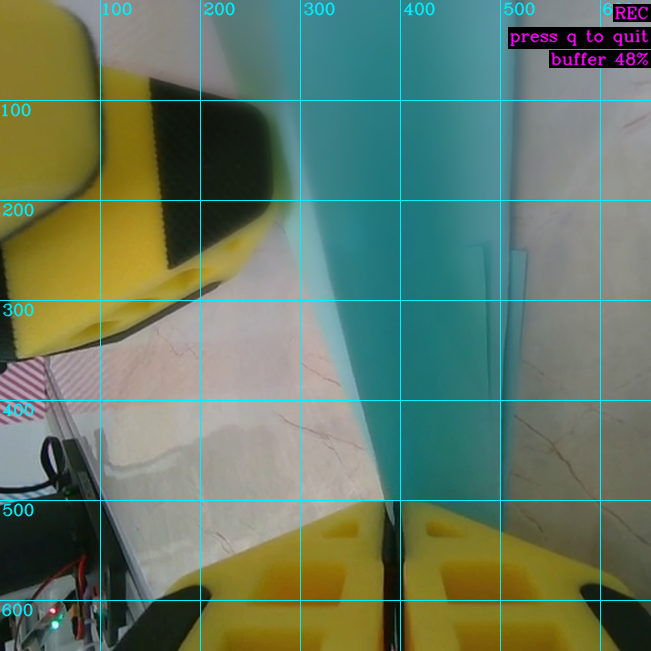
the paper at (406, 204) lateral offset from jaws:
Right 0.2 centimeters
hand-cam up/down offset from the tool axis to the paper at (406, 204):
Up 5.1 centimeters
